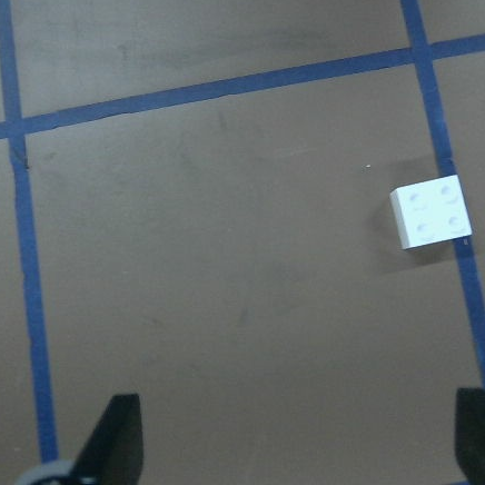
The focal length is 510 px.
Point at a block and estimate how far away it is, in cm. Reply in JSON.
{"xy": [428, 207], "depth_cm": 26.7}
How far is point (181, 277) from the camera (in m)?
0.287
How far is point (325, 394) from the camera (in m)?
0.276
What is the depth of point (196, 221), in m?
0.291
